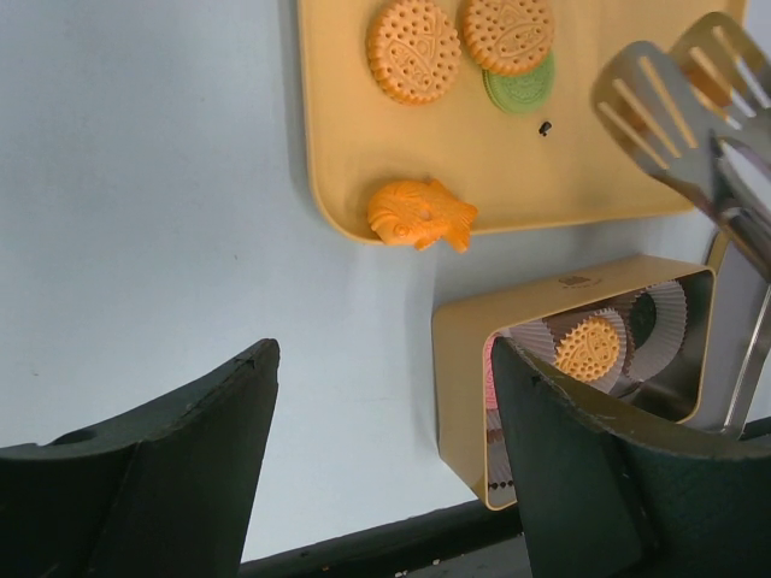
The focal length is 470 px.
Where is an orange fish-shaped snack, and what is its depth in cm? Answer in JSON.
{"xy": [416, 213], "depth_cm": 22.7}
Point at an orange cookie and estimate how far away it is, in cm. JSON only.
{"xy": [413, 45], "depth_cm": 22.0}
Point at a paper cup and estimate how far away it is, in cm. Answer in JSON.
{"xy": [652, 358], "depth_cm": 34.4}
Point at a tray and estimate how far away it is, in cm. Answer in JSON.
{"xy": [525, 180], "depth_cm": 28.0}
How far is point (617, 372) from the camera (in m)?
0.320
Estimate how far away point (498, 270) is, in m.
0.290
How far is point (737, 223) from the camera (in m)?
0.208
